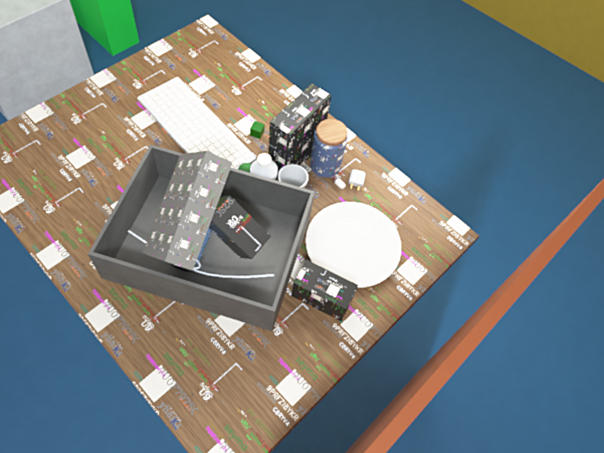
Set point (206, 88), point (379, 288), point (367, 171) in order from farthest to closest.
point (206, 88) → point (367, 171) → point (379, 288)

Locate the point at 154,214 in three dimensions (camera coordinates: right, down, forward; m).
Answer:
(-0.353, -0.029, 1.312)

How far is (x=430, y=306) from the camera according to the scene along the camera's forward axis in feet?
7.478

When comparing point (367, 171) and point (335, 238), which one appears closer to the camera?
point (335, 238)

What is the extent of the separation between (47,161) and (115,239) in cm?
33.0

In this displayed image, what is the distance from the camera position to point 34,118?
1428mm

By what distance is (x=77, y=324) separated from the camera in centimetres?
212.6

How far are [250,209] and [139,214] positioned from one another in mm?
266

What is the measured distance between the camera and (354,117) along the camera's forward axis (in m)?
2.756

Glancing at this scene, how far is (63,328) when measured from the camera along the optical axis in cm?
211.4

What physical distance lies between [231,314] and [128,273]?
9.18 inches

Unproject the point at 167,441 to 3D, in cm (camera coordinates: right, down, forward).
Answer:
(-46.9, 74.8, 195.2)

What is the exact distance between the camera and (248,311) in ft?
3.731

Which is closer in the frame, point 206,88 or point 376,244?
point 376,244

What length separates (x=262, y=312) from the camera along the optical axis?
1.119 m

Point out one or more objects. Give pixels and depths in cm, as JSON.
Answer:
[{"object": "jar", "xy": [329, 148], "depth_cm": 129.7}, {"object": "box", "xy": [297, 128], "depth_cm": 123.8}]

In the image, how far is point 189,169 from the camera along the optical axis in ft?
3.567

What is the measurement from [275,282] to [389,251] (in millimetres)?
280
